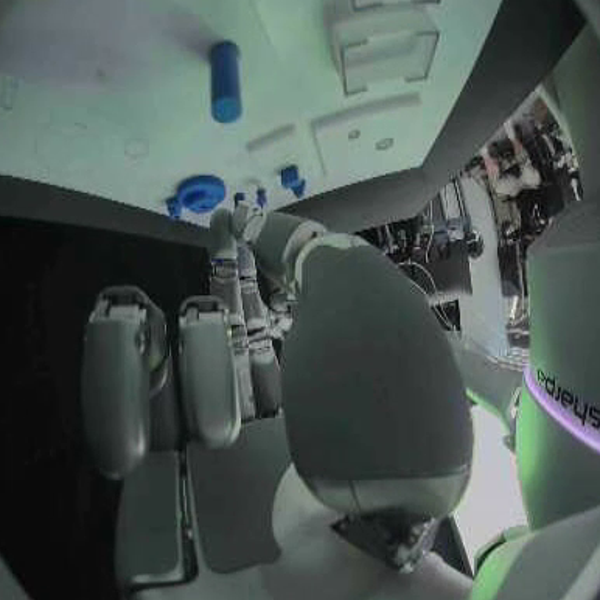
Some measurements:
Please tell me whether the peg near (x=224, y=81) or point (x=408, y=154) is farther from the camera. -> point (x=408, y=154)
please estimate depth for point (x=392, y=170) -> approx. 29.7 centimeters
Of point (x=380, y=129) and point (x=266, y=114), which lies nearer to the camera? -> point (x=266, y=114)
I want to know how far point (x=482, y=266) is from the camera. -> approx. 215.8 centimeters
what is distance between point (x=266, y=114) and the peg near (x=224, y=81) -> approx. 8.6 centimeters
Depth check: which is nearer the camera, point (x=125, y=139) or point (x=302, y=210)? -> point (x=125, y=139)
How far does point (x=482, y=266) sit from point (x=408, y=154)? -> approx. 297.7 centimeters
